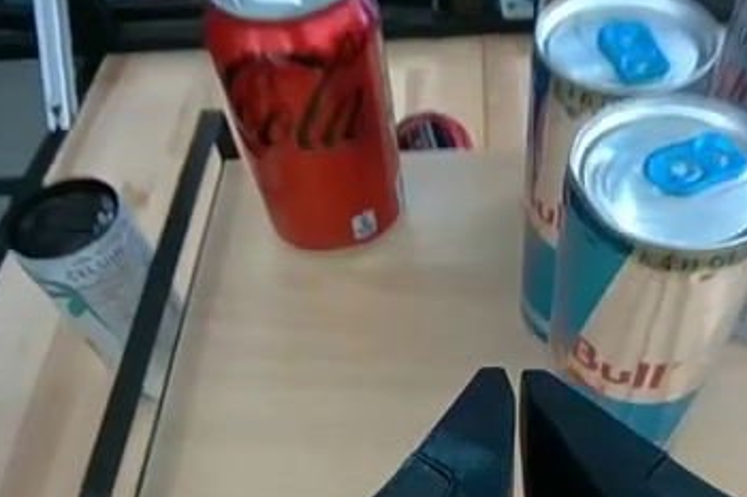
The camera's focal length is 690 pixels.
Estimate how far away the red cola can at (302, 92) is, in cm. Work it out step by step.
Actual span ≈ 6.1 cm
Endpoints: (229, 103), (388, 80)
Apparent span = √((388 - 229)² + (103 - 80)²) = 161 px
Depth = focal length × actual span / apparent span = 690 × 6.1 / 161 = 26.1 cm
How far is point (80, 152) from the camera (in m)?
0.602
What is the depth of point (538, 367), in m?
0.288
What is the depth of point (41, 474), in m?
0.422
